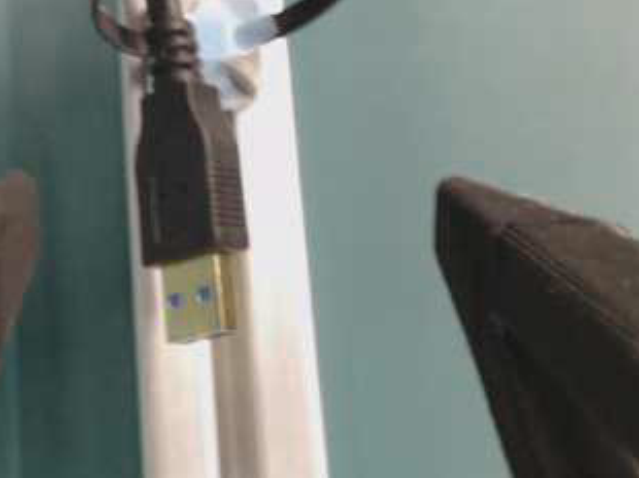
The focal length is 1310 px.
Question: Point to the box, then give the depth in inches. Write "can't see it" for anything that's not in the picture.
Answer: can't see it

